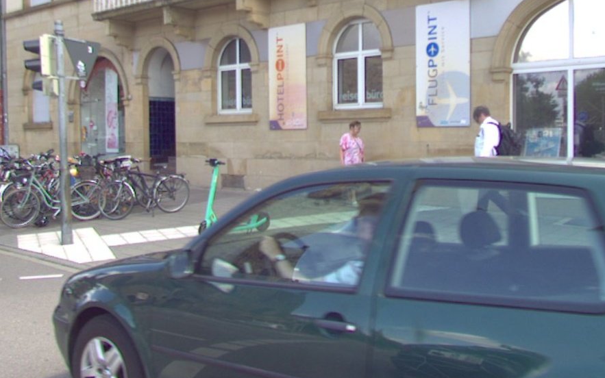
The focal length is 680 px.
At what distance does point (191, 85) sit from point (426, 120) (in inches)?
270

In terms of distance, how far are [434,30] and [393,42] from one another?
885 millimetres

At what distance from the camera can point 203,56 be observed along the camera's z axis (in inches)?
657

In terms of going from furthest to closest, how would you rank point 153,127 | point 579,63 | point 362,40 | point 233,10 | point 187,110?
point 153,127 → point 187,110 → point 233,10 → point 362,40 → point 579,63

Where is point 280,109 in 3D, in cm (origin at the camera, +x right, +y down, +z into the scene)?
(-49, -173, 1502)

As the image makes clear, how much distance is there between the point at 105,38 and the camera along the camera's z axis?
18.0m

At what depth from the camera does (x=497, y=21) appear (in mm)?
11608

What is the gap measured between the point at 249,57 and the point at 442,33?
7.99 metres

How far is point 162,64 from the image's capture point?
1876 centimetres

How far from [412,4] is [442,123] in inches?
89.7

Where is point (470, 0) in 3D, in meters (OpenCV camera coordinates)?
(2.97, -3.25, 11.93)

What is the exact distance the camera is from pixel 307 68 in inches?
568

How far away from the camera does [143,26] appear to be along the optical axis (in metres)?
18.2

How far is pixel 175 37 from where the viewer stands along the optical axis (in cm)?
1722

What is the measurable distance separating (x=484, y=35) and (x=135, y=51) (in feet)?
33.6

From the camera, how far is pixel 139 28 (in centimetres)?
1829

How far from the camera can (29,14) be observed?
859 inches

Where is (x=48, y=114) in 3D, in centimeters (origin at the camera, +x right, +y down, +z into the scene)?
(-818, -237, 2186)

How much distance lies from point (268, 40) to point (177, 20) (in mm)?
2732

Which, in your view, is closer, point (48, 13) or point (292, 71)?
point (292, 71)

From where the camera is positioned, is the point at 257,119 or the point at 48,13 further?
the point at 48,13

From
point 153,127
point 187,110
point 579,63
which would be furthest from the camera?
point 153,127

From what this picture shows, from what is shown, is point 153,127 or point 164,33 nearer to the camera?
point 164,33
